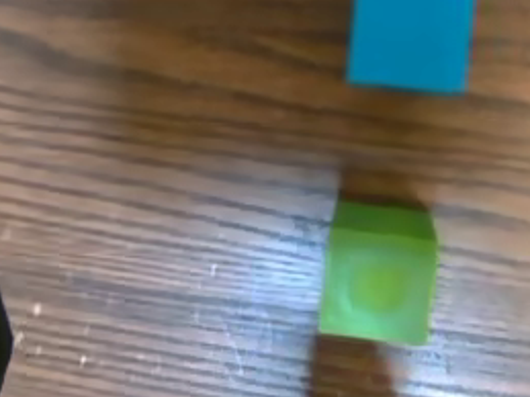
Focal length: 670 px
Could you work out how the green cube at (x=383, y=252) must move to reach the blue cube at (x=414, y=5), in terms of the camera's left/right, up/down and forward/back? right 0.6 cm, up 5.8 cm, back 0.7 cm
Is the width of the green cube at (x=383, y=252) shorter than 1 cm? nope
